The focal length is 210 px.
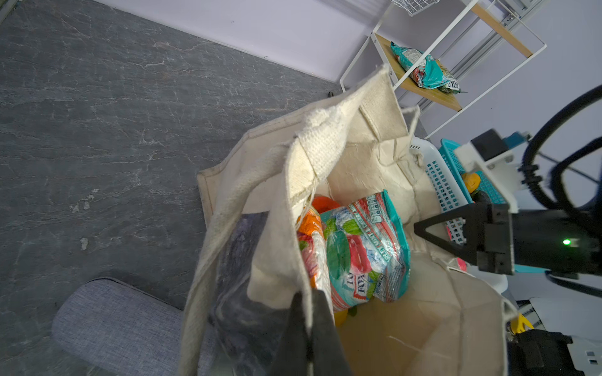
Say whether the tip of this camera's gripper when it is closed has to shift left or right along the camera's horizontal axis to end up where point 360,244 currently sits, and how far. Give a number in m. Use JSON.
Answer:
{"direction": "right", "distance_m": 0.066}

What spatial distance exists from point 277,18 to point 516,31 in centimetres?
75.1

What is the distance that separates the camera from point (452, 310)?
0.22 meters

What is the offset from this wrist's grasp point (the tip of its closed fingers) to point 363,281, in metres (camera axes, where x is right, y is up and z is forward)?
(0.065, -0.047, 0.136)

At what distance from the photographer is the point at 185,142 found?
0.38m

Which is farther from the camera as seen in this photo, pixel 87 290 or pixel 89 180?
pixel 89 180

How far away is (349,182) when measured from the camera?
32.1cm

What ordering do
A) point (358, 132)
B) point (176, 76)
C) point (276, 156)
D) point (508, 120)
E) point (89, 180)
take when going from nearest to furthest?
point (276, 156)
point (358, 132)
point (89, 180)
point (176, 76)
point (508, 120)

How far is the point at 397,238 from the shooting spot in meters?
0.25

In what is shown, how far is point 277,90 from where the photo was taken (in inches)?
22.03

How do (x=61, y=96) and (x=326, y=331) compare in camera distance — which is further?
(x=61, y=96)

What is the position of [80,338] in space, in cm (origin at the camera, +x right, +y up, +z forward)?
(-21.8, -13.9, 20.4)

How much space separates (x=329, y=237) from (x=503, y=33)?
58.2cm

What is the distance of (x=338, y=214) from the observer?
0.903ft

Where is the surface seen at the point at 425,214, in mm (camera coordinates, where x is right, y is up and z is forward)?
(179, -41, 314)

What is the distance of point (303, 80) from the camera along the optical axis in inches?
24.95

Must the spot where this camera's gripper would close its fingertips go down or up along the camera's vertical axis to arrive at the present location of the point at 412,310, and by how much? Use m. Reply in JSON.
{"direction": "down", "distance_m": 0.085}

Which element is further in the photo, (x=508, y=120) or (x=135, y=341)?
(x=508, y=120)

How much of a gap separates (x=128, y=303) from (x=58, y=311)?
2.28 inches

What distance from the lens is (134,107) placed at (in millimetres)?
366

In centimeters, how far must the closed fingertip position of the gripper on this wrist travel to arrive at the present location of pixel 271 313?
1.8

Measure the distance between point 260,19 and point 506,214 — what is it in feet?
2.07

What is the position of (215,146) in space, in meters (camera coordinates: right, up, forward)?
(-0.168, 0.069, 0.400)

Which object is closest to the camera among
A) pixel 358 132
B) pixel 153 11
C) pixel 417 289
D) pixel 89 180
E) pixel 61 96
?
pixel 358 132

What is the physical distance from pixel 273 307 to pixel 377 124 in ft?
0.56

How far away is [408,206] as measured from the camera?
1.037 ft

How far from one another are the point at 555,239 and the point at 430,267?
0.11 meters
